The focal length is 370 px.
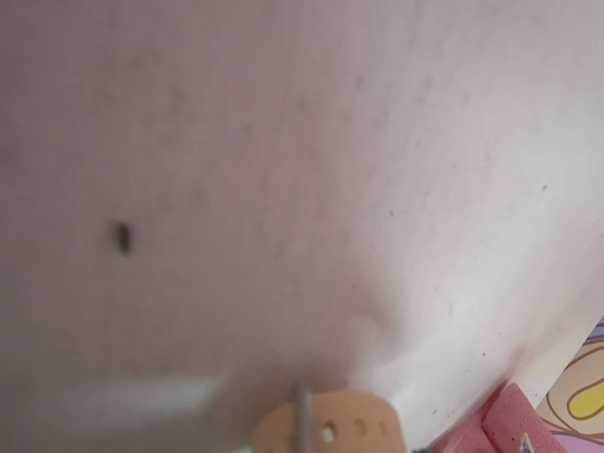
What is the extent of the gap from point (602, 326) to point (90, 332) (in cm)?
53.7

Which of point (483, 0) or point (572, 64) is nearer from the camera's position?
point (483, 0)

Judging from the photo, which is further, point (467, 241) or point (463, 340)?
point (463, 340)

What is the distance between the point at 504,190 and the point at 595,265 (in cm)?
17.0

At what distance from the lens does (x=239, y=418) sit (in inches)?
3.01

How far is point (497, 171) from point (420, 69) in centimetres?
4.0

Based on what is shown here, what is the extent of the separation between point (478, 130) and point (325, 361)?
5.7 cm

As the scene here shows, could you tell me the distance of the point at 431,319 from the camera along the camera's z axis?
104 millimetres

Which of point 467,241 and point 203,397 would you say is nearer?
point 203,397

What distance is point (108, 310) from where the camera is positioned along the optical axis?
0.170ft

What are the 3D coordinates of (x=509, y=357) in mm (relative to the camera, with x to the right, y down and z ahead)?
(115, 68, 184)

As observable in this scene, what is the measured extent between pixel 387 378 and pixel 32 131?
9.7 cm

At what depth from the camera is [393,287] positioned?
0.276ft

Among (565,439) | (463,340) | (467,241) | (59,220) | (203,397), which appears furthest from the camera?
(565,439)

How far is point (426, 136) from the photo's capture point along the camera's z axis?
65 millimetres

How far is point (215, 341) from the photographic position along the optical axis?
6.3 centimetres

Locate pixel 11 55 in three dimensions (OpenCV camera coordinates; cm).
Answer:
(-2.2, -1.2, 3.7)

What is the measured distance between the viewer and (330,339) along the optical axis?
0.080m

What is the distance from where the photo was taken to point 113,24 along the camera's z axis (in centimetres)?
3.9

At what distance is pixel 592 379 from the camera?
39.9 cm

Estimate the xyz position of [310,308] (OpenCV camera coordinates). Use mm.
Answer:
(2, 15, 72)

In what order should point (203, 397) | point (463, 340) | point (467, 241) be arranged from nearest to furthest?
point (203, 397)
point (467, 241)
point (463, 340)

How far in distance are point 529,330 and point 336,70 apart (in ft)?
0.626
